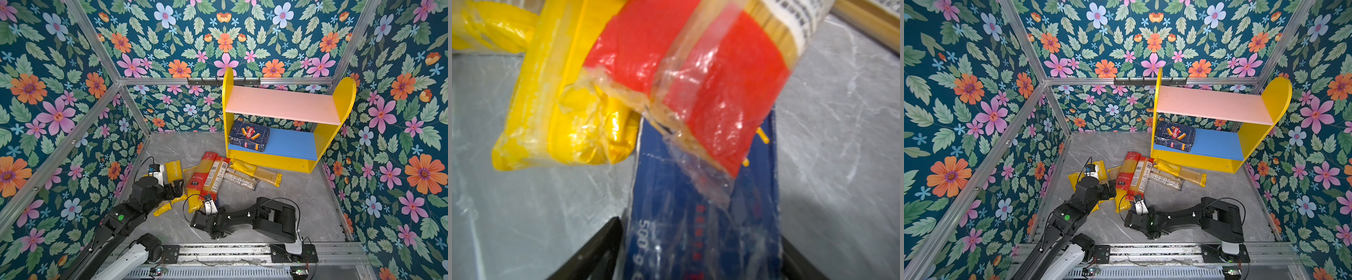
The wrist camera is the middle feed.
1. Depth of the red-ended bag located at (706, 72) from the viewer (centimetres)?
Around 5.7 centimetres.
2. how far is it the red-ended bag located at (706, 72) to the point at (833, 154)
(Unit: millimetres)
Around 111 millimetres.
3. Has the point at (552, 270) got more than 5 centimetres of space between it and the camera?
Yes.
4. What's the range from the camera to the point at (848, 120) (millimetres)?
Around 113 millimetres.
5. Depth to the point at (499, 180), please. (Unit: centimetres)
Around 10.1 centimetres.
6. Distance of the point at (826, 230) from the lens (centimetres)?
Around 9.7 centimetres.
